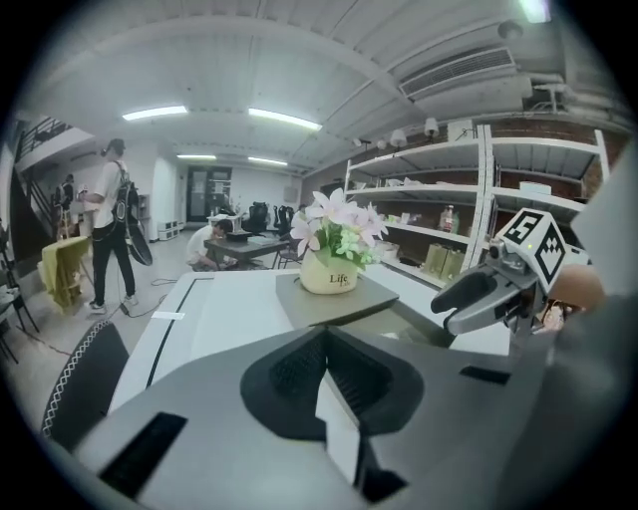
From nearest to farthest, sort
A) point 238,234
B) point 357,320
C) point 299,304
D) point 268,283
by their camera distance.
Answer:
point 299,304 < point 357,320 < point 268,283 < point 238,234

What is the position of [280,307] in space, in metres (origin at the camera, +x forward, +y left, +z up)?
(0.316, 0.089, -0.117)

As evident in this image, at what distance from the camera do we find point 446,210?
1339mm

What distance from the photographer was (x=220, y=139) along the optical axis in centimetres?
306.1

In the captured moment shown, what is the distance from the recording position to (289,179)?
527.2 cm

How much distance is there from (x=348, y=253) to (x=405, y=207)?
7.693 feet

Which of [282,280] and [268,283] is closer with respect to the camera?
[282,280]

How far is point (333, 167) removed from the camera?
13.202 ft

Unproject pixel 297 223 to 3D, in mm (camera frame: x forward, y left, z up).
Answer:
(264, 42, 56)

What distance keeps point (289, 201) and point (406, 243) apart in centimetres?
433.3

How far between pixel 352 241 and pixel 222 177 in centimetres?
630.1

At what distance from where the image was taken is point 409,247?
2055 millimetres

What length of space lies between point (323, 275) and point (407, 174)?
8.170ft

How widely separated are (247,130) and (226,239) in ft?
10.421

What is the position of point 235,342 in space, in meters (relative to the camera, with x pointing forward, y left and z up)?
(0.200, 0.135, -0.139)

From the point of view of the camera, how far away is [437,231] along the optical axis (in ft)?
3.754

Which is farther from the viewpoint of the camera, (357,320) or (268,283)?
(268,283)

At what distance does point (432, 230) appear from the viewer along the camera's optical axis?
3.879 ft

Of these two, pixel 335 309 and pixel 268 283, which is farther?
pixel 268 283

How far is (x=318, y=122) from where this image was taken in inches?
95.80

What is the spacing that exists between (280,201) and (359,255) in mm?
5629

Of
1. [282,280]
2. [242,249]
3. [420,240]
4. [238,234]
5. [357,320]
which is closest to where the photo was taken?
[357,320]

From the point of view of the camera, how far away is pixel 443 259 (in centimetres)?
112.7
